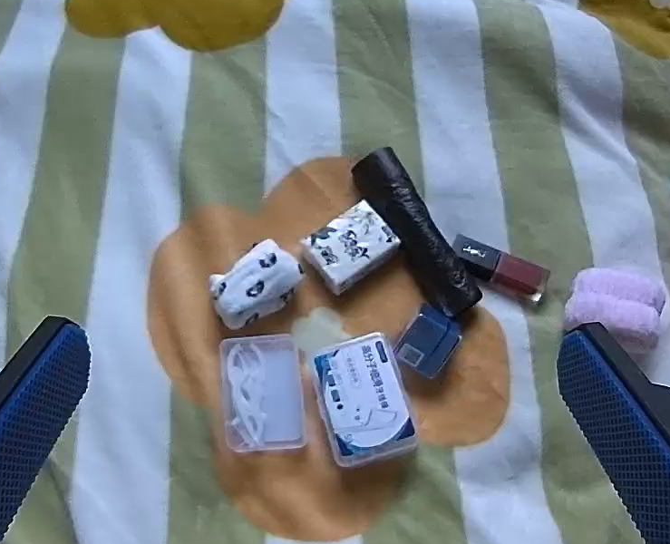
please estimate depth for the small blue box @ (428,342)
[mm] around 386 millimeters
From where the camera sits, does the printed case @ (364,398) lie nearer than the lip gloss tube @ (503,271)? yes
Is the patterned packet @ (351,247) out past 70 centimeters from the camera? no
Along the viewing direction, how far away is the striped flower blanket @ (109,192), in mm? around 441 millimeters
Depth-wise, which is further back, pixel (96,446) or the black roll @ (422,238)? the black roll @ (422,238)
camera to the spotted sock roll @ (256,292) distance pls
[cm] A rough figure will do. around 39 centimeters
